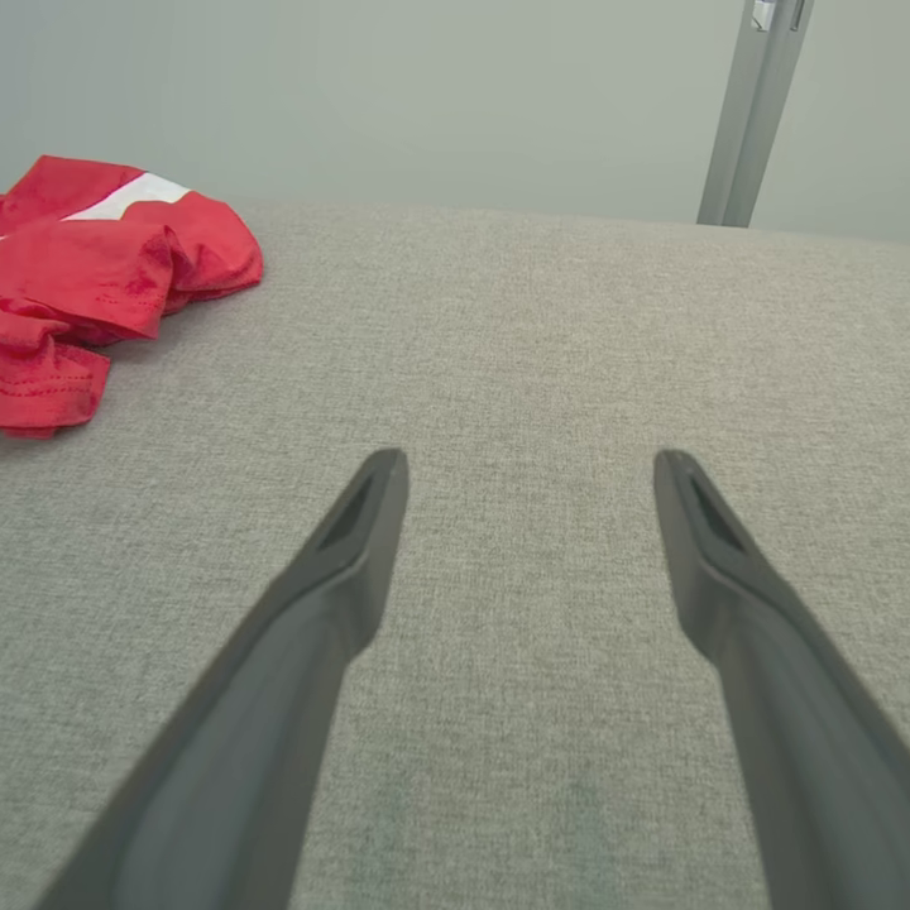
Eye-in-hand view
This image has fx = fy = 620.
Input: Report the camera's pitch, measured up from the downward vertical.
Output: Roughly 44°.
